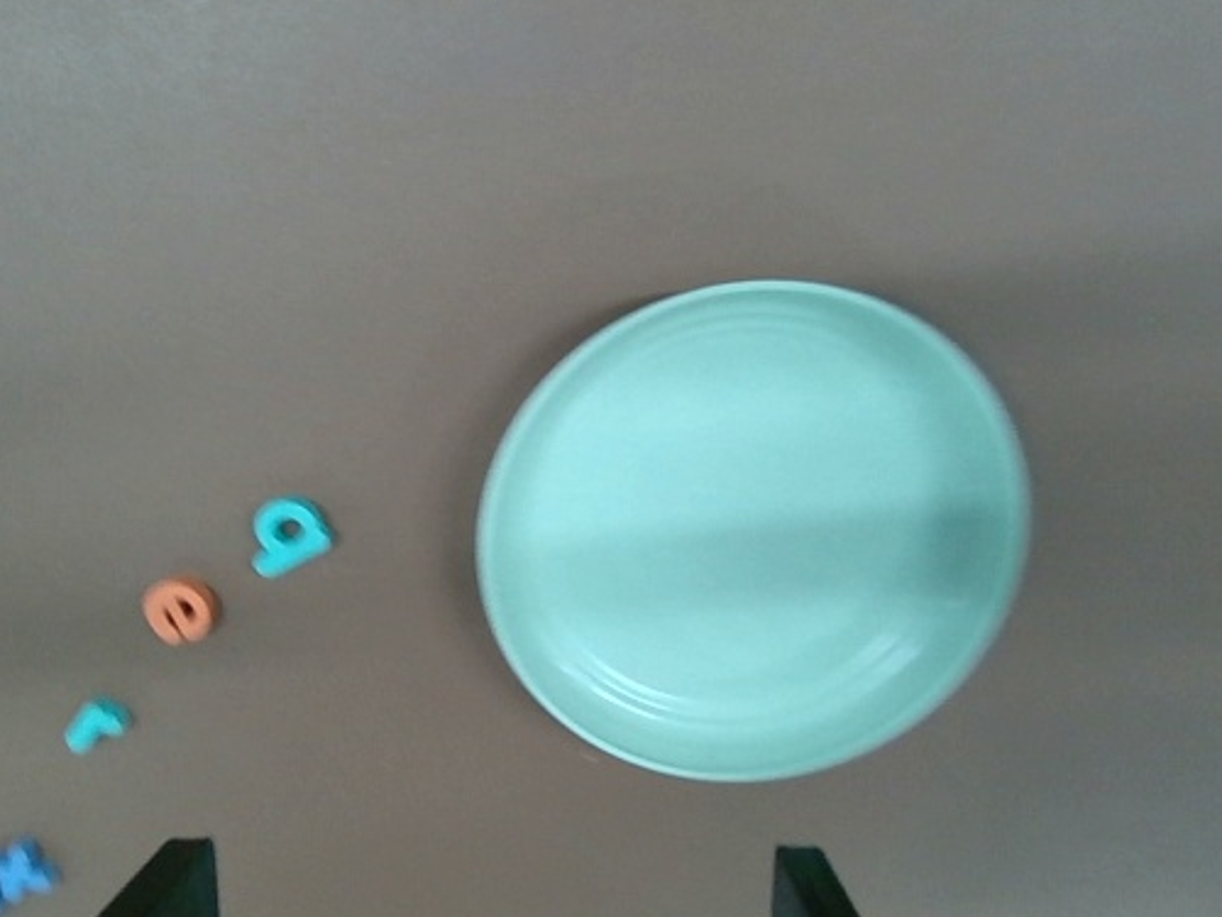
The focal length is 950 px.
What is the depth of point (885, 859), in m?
0.437
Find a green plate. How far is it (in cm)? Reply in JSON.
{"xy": [751, 517], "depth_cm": 36.6}
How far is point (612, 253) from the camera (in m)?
0.333
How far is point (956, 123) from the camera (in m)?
0.318
